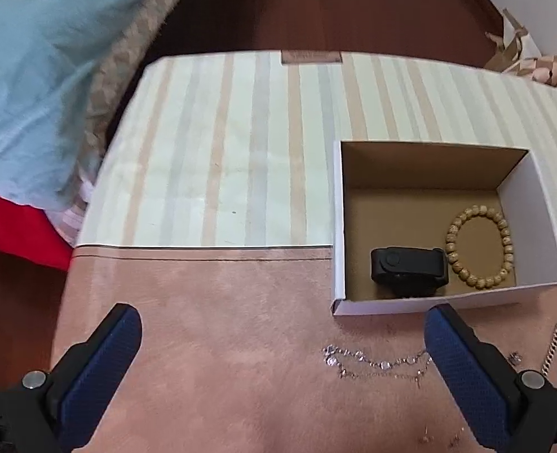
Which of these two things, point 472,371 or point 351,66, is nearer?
point 472,371

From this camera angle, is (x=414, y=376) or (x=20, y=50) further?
(x=20, y=50)

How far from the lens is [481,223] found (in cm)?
28.7

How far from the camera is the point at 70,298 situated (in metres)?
0.291

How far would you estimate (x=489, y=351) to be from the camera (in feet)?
0.255

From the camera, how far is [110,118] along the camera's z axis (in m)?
0.462

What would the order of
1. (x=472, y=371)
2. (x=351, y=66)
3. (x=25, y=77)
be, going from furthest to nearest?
(x=351, y=66), (x=25, y=77), (x=472, y=371)

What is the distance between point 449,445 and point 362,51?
1118 mm

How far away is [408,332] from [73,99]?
0.433 m

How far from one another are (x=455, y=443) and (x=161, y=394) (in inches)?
9.74

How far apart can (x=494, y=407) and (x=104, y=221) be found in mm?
350

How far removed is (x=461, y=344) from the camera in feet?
0.274

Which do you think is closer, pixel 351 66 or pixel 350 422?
pixel 350 422

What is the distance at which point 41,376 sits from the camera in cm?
6.5

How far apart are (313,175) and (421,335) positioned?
0.575 ft

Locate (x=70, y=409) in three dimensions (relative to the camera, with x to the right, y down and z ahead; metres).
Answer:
(-0.048, 0.043, 0.061)

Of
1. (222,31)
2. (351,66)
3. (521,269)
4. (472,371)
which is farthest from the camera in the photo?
(222,31)

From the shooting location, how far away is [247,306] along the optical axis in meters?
0.280

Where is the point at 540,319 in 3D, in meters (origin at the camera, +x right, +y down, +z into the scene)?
(0.243, 0.091, 0.246)

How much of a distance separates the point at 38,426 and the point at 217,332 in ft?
0.749

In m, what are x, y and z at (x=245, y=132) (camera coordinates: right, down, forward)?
(-0.035, -0.098, 0.351)

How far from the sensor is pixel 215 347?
26.8cm

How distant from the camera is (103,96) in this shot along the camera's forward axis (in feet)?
1.432
